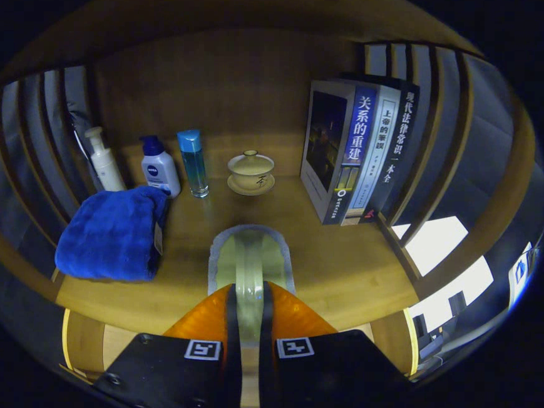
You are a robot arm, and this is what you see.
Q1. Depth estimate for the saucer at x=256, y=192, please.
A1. 37.2 centimeters

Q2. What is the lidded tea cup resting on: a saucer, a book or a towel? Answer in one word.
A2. Saucer

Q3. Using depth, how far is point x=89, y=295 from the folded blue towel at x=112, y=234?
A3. 12.0 centimeters

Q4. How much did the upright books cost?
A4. The photo can't show what the books cost.

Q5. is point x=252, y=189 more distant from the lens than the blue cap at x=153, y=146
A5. yes

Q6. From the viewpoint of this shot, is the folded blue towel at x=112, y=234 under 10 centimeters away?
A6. no

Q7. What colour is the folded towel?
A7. Bright blue

